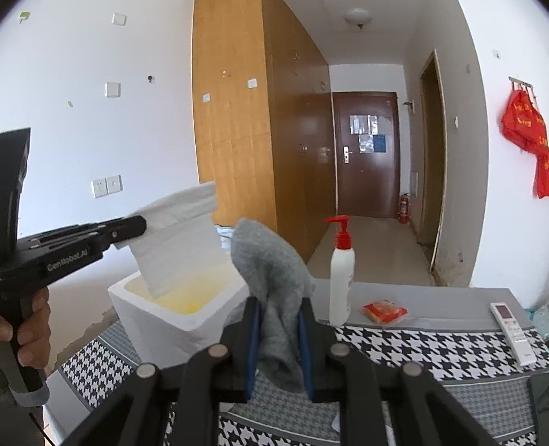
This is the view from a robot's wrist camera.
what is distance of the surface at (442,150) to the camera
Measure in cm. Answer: 208.9
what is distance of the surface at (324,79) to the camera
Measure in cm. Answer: 292.8
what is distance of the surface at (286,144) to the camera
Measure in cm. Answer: 167.6
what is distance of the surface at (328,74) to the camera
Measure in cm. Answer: 323.2
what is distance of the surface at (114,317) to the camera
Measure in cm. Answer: 103.2
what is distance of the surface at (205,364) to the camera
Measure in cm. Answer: 6.3
